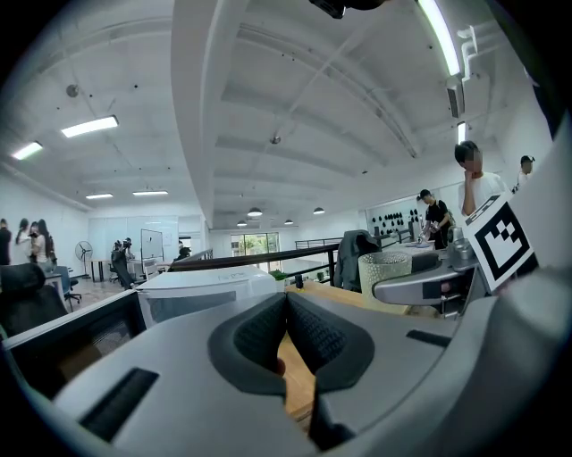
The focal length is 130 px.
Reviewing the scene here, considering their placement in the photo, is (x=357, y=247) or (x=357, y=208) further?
(x=357, y=208)

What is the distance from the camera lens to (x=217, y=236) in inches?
285.20

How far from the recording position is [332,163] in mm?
4962

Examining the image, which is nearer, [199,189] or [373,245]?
[373,245]

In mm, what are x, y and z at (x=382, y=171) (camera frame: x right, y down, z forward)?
(4833, -2761, 5613)

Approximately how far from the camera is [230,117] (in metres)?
2.499

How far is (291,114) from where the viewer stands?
2.610 meters

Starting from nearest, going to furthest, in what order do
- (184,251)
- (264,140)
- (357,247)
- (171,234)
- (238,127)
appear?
(357,247), (184,251), (238,127), (264,140), (171,234)

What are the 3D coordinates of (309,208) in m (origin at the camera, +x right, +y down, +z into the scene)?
(1.498, -1.135, 8.040)

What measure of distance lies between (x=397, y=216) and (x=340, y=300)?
821.9cm

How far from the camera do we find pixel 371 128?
9.841ft

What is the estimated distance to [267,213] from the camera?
778.5cm

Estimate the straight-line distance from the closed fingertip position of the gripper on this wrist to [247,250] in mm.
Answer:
7608

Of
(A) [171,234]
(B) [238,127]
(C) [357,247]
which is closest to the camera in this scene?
(C) [357,247]

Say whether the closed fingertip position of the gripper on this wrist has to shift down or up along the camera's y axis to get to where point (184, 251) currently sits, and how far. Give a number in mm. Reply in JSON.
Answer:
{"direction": "down", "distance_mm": 445}

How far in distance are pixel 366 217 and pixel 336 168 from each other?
3679 millimetres

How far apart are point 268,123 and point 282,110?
24.03 inches

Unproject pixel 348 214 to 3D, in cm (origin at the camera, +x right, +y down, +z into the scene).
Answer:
(364.5, -72.1, 736.5)

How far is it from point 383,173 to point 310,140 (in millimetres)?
4659

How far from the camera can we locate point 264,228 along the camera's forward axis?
757.8 cm

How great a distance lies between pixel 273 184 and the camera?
600.7cm

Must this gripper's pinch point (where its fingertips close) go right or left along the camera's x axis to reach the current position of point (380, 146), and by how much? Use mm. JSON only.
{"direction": "right", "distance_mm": 3360}

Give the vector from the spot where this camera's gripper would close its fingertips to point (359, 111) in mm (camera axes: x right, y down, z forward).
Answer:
(1811, -2884, 2323)

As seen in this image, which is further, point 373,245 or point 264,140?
point 264,140

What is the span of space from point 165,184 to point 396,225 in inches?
443.92

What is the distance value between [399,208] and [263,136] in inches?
305.06

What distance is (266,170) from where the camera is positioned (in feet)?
16.370
